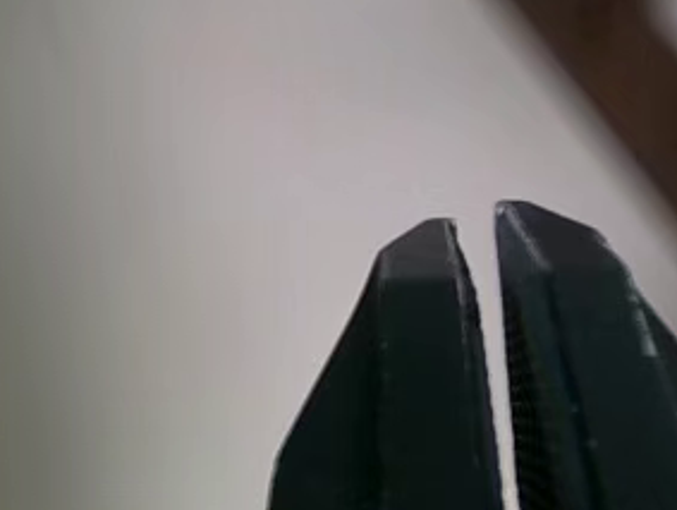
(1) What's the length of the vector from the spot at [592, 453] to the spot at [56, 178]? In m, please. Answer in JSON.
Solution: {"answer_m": 0.200}
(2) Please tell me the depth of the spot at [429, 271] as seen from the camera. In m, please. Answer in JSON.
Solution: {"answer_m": 0.081}
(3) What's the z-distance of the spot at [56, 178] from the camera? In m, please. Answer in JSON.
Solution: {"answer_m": 0.241}
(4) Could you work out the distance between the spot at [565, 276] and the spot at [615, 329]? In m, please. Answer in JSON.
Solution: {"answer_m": 0.007}
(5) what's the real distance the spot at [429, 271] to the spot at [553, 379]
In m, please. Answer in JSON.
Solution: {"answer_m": 0.016}
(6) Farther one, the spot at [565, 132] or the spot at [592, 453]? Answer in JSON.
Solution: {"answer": "spot at [565, 132]"}
